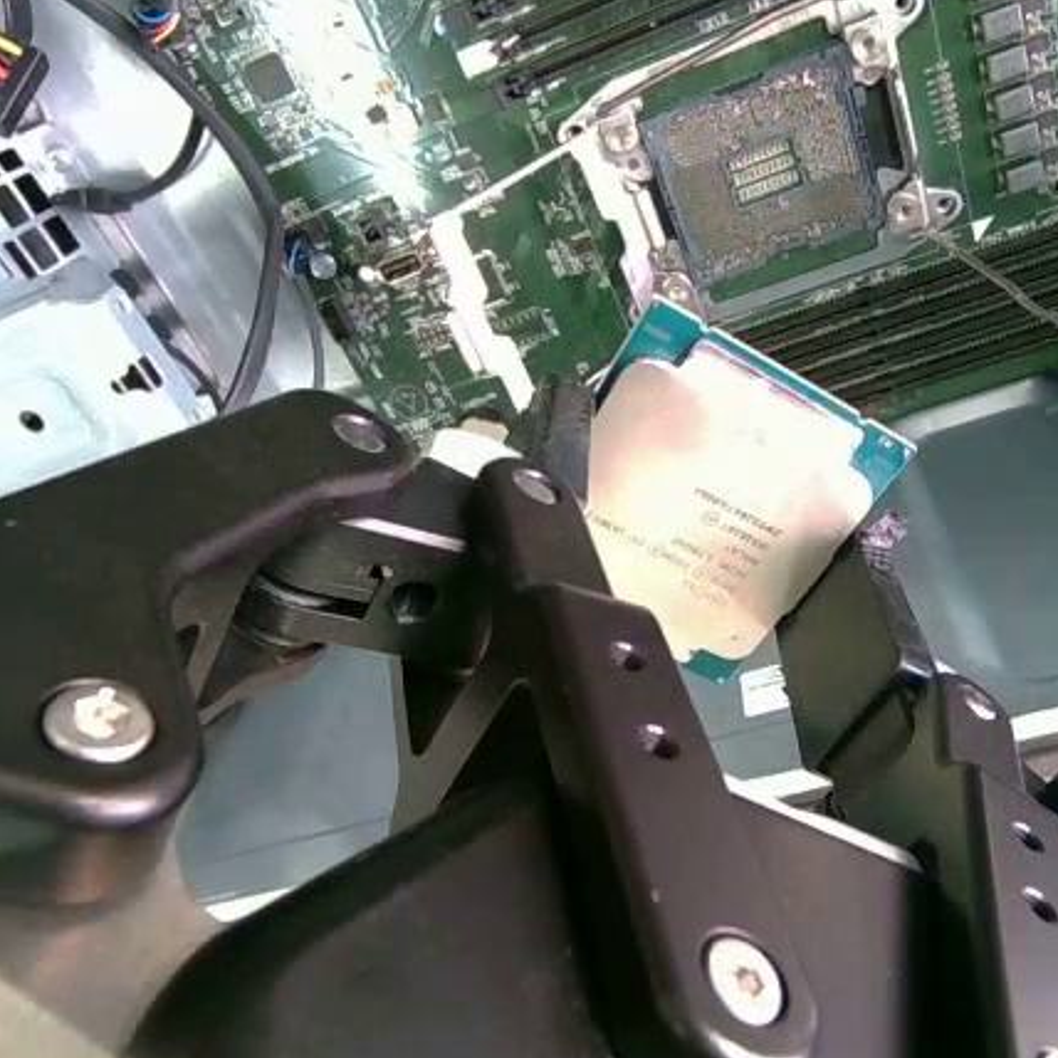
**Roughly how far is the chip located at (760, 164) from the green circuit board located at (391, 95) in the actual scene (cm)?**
roughly 10.5 cm

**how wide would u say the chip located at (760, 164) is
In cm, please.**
roughly 5.8 cm

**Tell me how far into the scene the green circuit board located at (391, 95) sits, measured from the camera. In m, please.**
roughly 0.272 m

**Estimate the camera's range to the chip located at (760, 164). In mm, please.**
roughly 277 mm

